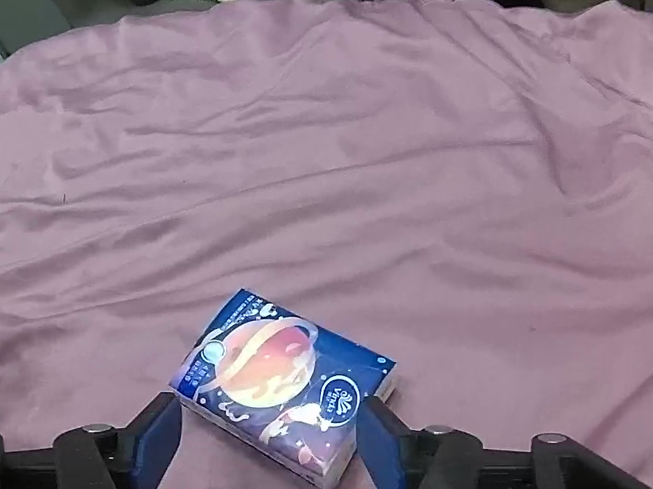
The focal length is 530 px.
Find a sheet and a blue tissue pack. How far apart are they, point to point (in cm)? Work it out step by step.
Sheet: at (562, 217), depth ≈ 22.1 cm
Blue tissue pack: at (281, 381), depth ≈ 15.8 cm
Gap across the image ≈ 14.9 cm
Depth gap = 22.1 - 15.8 = 6.3 cm
Distance = sqrt(gap across the image^2 + depth gap^2) = sqrt(14.9^2 + 6.3^2) = 16.2 cm
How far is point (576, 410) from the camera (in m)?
0.168
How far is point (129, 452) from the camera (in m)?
0.097
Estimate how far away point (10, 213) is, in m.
0.349
